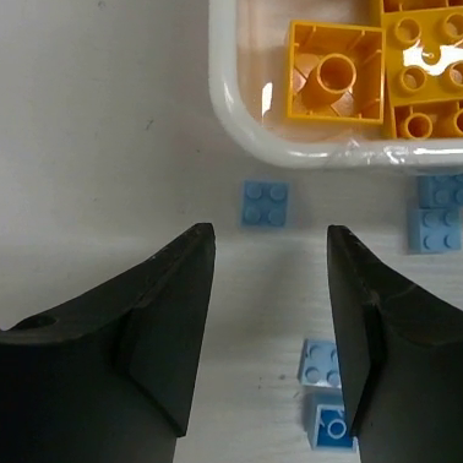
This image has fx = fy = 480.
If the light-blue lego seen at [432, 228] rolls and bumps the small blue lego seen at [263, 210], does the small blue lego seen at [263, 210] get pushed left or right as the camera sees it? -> left
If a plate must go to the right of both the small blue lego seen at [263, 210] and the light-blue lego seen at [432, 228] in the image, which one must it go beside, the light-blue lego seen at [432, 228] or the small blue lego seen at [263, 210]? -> the light-blue lego
